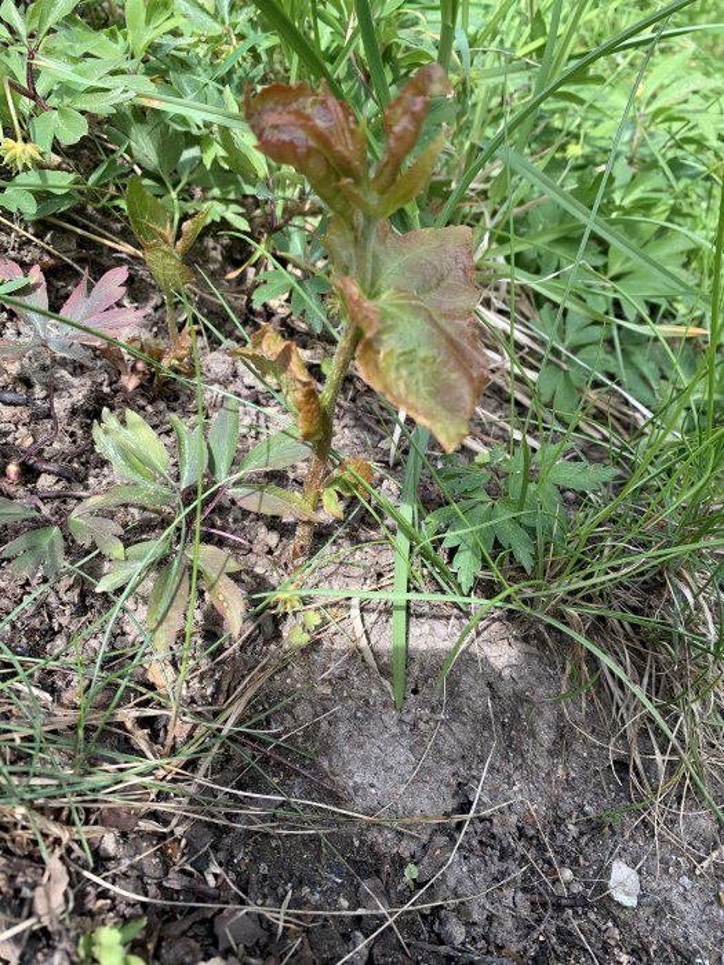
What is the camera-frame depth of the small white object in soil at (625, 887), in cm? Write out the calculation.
Edge pixels: (623, 861), (624, 907)
Physical size parallel to the image plane ≈ 2.0 cm
Size in pixels = √((624 - 623)² + (907 - 861)²) = 46 px
Focal length ≈ 790 px
Depth = focal length × physical size / size in pixels = 790 × 2.0 / 46 = 34.3 cm
